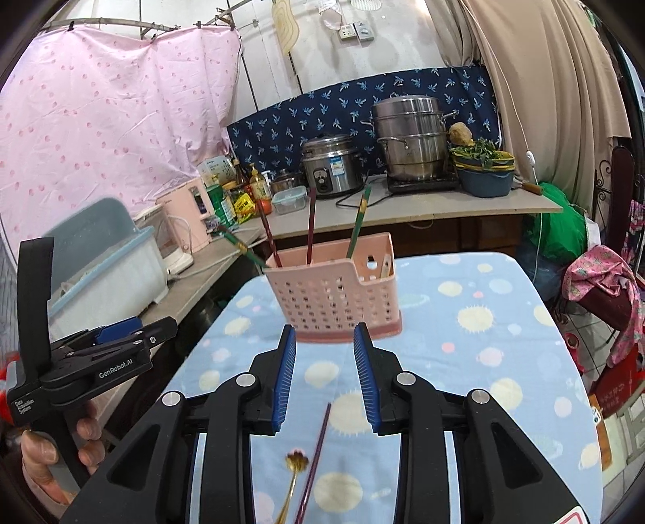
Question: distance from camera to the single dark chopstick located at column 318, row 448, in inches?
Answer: Close to 9.6 in.

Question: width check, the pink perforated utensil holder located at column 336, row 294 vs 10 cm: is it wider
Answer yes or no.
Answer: yes

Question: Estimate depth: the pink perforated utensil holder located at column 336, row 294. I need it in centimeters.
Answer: That's 34.6 cm.

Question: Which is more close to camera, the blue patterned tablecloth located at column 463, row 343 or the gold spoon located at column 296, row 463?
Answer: The closer one is the gold spoon.

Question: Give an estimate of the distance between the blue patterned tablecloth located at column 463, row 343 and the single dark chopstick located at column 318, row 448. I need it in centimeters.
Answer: They're about 24.5 cm apart.

